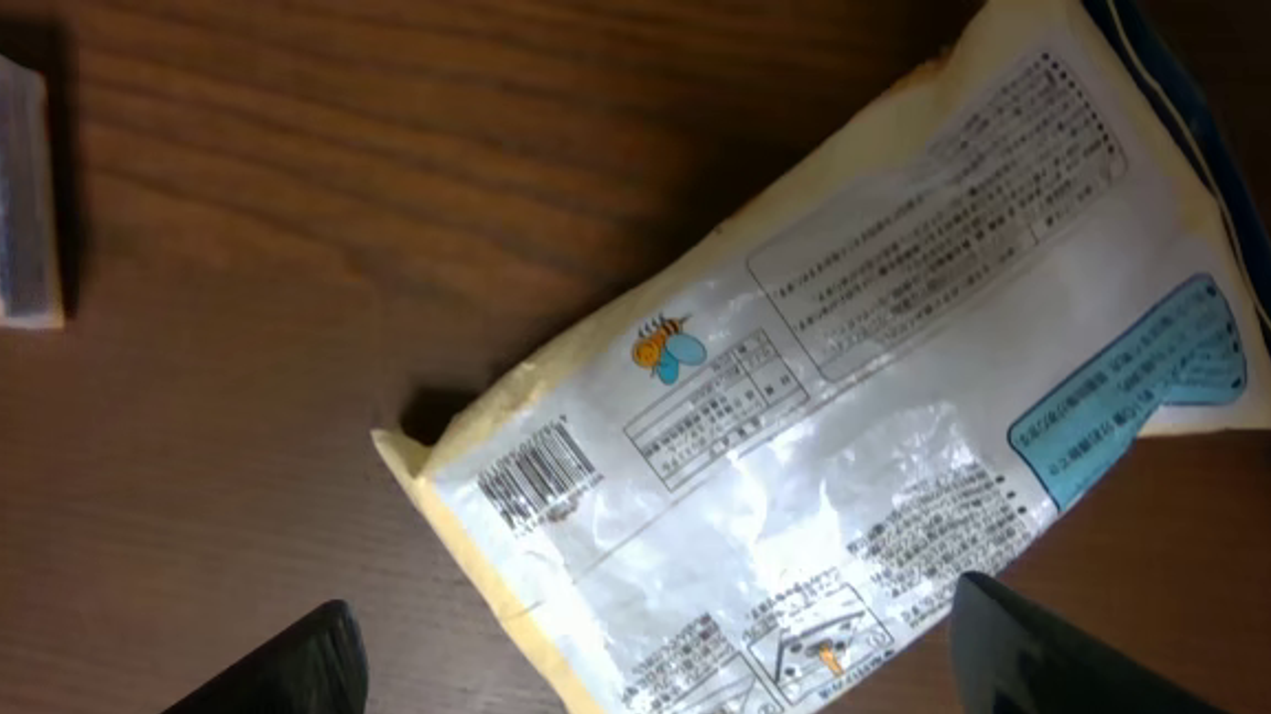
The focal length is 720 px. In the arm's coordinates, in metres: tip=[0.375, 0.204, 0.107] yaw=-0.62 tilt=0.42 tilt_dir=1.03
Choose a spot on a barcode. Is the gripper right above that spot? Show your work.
Barcode: at (534, 483)
Going straight down, the gripper lands at: (648, 534)
Offset right in the image: about -0.027 m
Offset up in the image: about 0.012 m
Image right, in the arm's axes = (cos(yaw), sin(yaw)) = (cos(-0.62), sin(-0.62)) = (0.814, -0.581)
Image up, in the arm's axes = (-sin(yaw), cos(yaw)) = (0.581, 0.814)
Move = offset right * image right + offset up * image up = -0.027 * (0.814, -0.581) + 0.012 * (0.581, 0.814) = (-0.015, 0.025) m
New position = tip + move = (0.375, 0.204) + (-0.015, 0.025) = (0.360, 0.229) m
Length of the move = sqrt((-0.015)^2 + 0.025^2) = 0.029 m
Lined up (within 0.02 m)? 0.029 >= 0.02, so no
